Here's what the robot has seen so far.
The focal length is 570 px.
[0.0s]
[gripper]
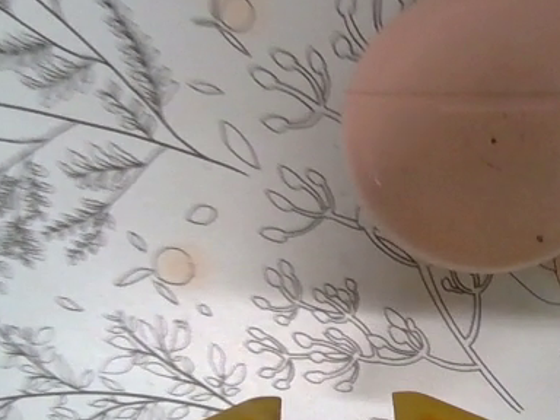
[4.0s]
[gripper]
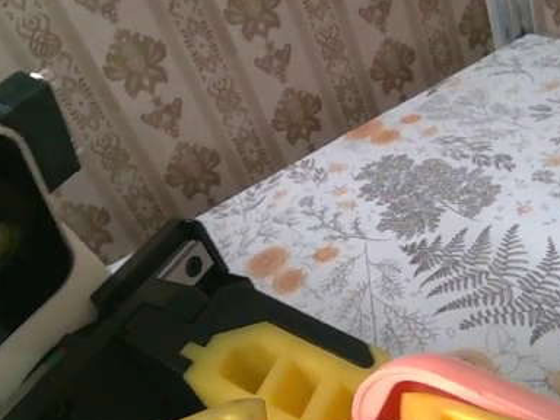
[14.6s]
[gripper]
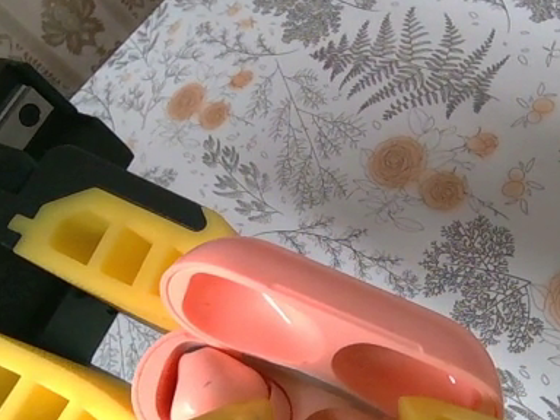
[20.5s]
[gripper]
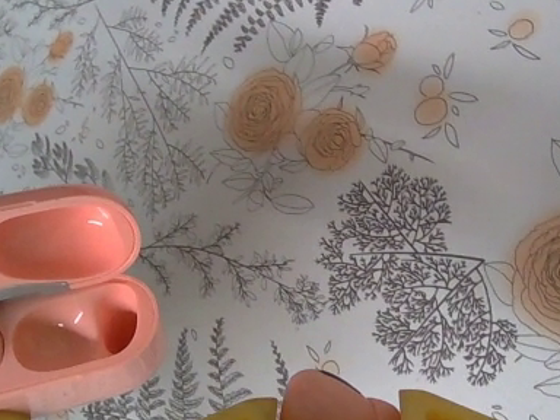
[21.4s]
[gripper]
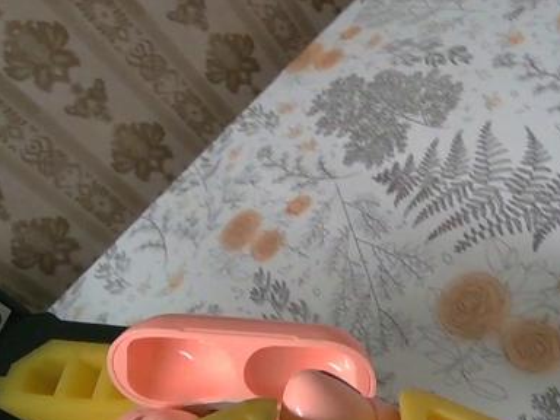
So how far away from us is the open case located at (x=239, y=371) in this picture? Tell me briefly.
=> About 12.7cm.
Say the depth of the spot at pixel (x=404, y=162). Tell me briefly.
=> Estimated at 40.2cm.
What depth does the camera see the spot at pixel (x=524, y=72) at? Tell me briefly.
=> Roughly 38.9cm from the viewpoint.
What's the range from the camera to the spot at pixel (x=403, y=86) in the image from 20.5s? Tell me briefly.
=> 21.7cm, roughly.
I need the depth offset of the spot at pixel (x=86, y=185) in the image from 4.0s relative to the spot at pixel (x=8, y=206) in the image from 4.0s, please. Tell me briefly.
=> Roughly 54.7cm farther from the camera.
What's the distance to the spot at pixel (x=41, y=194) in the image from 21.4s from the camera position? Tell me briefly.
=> Maybe 60.3cm.
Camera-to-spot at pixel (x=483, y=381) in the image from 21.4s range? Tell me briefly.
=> Roughly 27.1cm.
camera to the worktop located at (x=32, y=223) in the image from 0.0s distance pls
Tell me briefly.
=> Estimated at 13.2cm.
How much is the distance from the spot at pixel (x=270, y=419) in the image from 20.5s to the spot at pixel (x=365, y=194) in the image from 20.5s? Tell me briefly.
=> Estimated: 14.3cm.
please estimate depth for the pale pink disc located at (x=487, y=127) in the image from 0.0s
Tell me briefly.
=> The depth is 8.7cm.
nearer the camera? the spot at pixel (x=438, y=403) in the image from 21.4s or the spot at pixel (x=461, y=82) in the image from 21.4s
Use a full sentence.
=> The spot at pixel (x=438, y=403) in the image from 21.4s is nearer the lens.
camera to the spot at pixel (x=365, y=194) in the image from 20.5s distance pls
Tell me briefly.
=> Close to 21.6cm.
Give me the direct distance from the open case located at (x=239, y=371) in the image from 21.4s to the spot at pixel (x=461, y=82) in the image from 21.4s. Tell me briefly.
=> ~35.5cm
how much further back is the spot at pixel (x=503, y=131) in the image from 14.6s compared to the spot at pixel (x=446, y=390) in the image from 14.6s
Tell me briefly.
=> Roughly 25.9cm.
